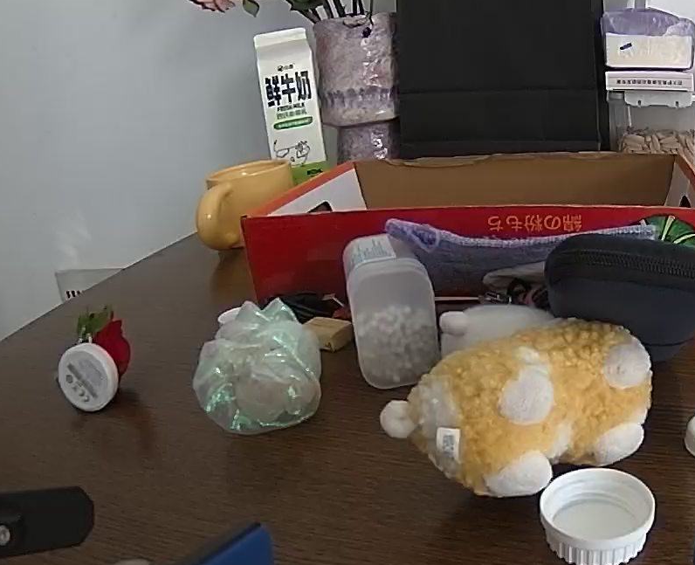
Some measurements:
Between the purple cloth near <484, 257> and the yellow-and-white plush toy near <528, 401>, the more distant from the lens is the purple cloth.
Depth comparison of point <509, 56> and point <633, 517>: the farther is point <509, 56>.
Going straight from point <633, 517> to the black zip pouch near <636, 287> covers 8.2 cm.
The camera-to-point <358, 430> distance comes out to 31.0 cm.
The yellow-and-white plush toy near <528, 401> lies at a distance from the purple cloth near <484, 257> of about 13.1 cm.
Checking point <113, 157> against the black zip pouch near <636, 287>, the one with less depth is the black zip pouch near <636, 287>.
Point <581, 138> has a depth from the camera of 71.0 cm.
